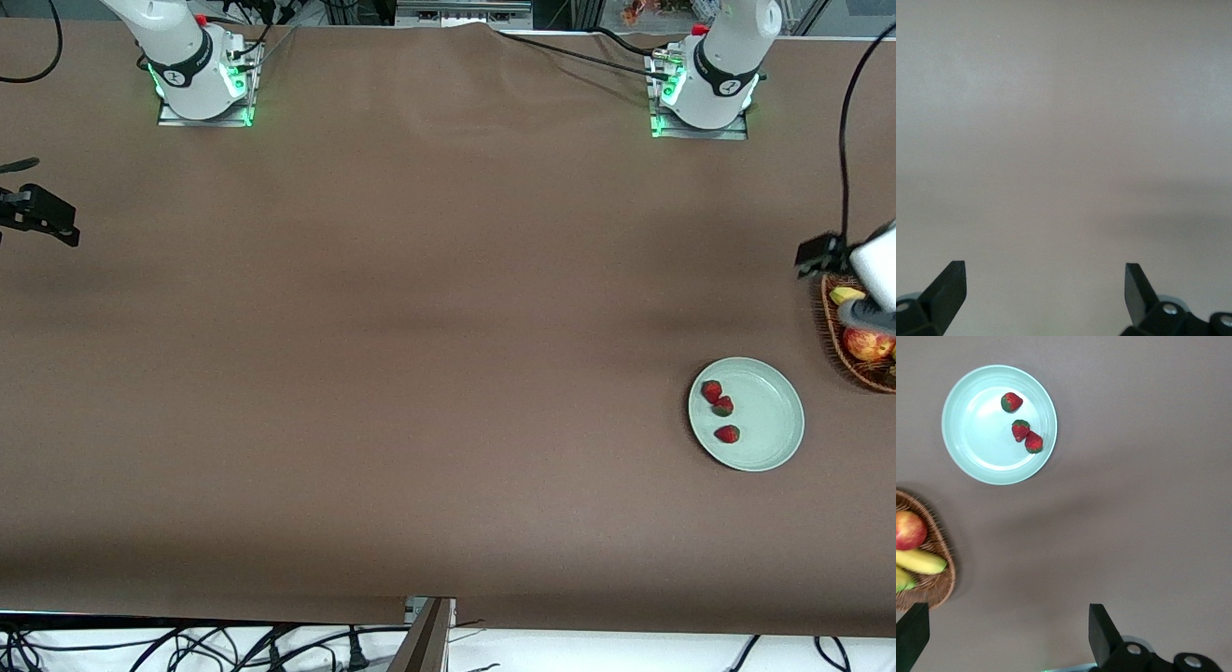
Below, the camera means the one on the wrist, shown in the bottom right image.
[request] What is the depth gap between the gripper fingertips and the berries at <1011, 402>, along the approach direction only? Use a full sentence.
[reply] The remaining forward travel before the fingers are even with the berries at <1011, 402> is 30.1 centimeters.
